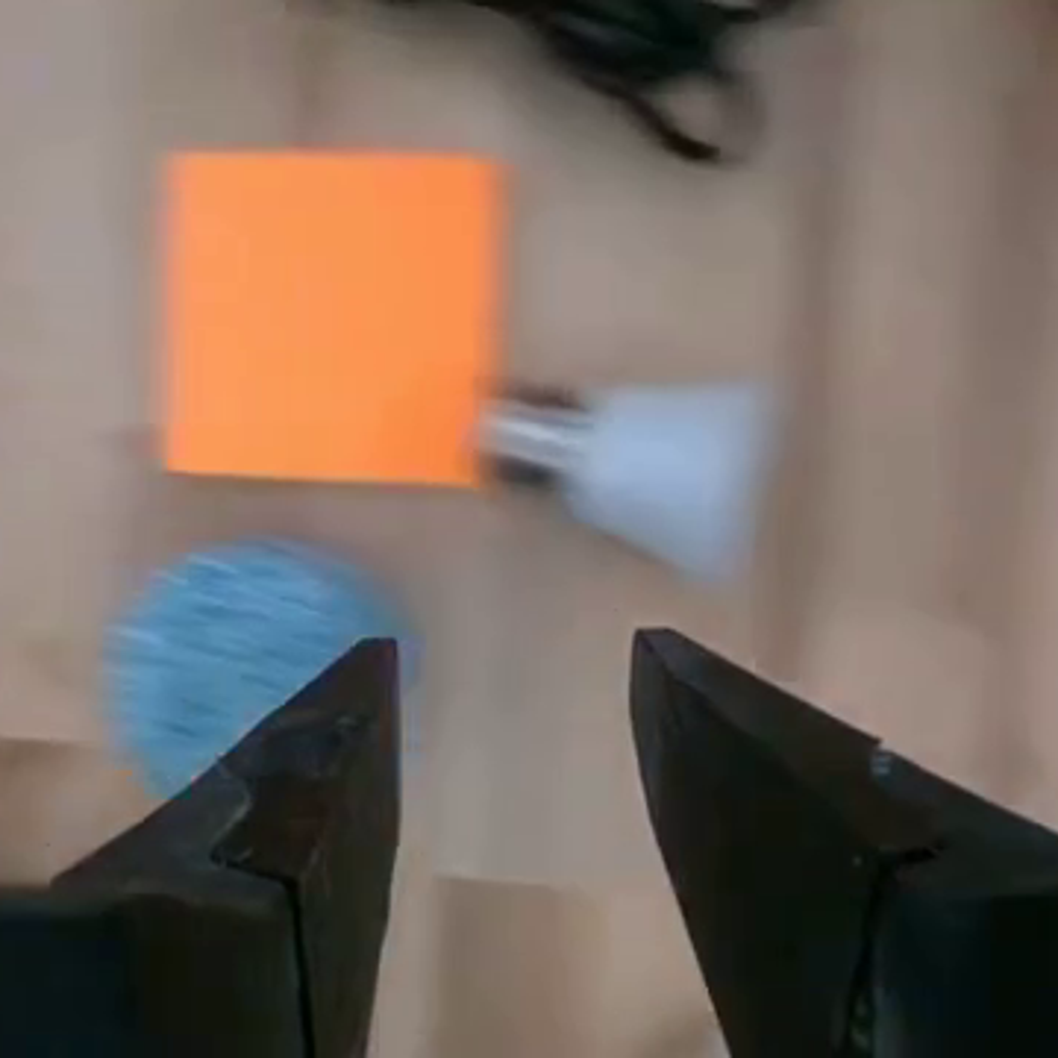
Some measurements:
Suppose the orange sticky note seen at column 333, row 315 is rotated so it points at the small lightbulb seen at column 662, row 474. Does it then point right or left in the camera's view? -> right
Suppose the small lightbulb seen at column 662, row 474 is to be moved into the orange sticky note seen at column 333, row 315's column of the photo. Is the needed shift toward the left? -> yes
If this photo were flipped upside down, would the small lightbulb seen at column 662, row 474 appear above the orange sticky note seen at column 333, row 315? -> yes
